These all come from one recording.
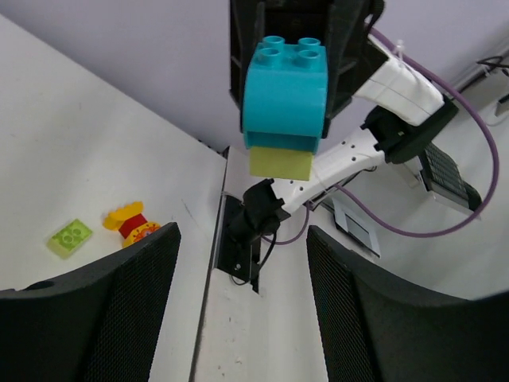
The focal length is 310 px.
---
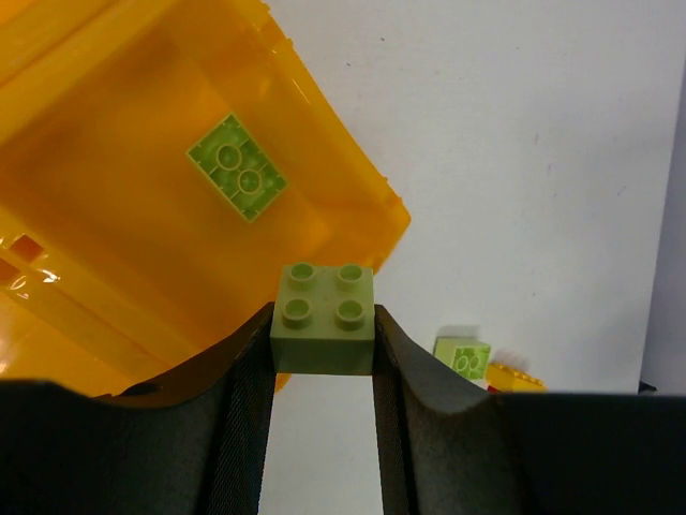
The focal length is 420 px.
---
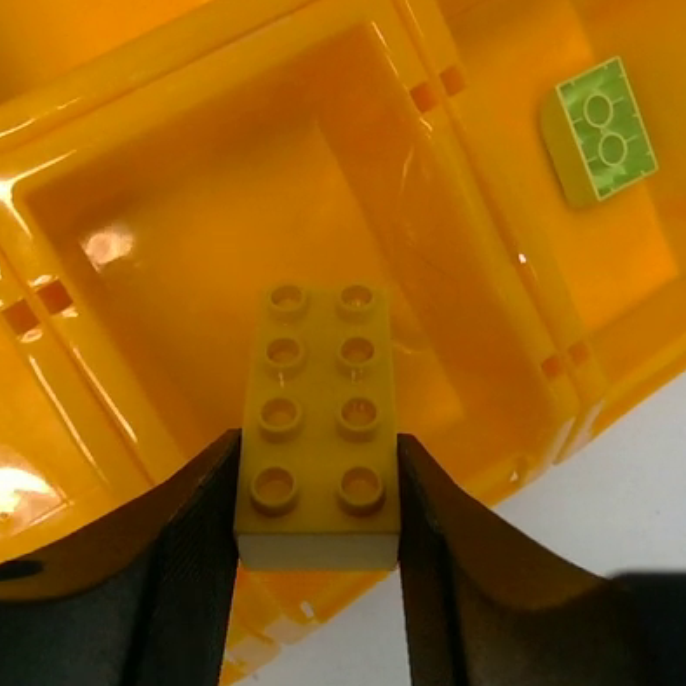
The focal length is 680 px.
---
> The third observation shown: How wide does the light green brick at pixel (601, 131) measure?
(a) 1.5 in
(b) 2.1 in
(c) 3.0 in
a
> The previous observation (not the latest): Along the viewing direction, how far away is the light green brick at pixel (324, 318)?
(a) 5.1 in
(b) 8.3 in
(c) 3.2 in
a
